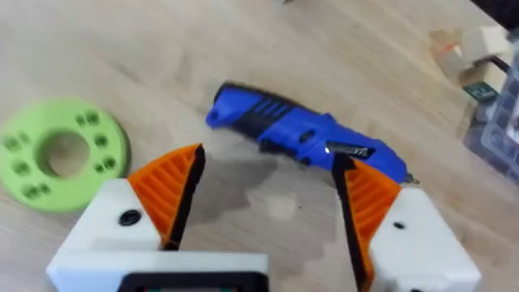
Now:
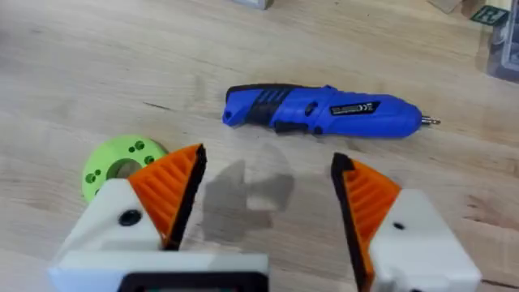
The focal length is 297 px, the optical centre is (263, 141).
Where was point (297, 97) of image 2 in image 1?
[295, 119]
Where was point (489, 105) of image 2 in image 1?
[457, 174]
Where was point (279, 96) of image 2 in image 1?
[277, 112]
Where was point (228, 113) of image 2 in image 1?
[215, 112]
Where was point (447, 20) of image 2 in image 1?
[445, 82]
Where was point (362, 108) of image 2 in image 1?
[358, 151]
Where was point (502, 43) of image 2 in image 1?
[485, 121]
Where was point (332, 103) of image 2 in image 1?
[330, 137]
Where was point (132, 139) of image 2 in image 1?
[83, 106]
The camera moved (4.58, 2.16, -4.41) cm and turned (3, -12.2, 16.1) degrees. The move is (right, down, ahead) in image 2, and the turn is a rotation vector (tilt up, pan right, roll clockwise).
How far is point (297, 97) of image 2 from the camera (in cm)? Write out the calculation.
Same point in image 1: (295, 119)
Lens distortion: small
Without the rotation = (295, 119) rotated by (-3, 12.2, -16.1) degrees = (355, 116)
Parallax in x = 355 - 297 = 58 px
Pixels from centre = 355 - 263 = 92 px
Depth = (focal length * move right - pixels from centre * move ahead) / parallax = (297 * 4.58 - 92 * (-4.41)) / 58 = (1360.26 - (-405.72)) / 58 = 1765.98 / 58 = 30.4 cm
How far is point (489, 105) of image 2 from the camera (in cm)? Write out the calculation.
Same point in image 1: (457, 174)
Lens distortion: small
Without the rotation = (457, 174) rotated by (-3, 12.2, -16.1) degrees = (568, 121)
Parallax in x = 568 - 489 = 79 px
Pixels from centre = 568 - 263 = 305 px
Depth = (focal length * move right - pixels from centre * move ahead) / parallax = (297 * 4.58 - 305 * (-4.41)) / 79 = (1360.26 - (-1345.05)) / 79 = 2705.31 / 79 = 34.2 cm
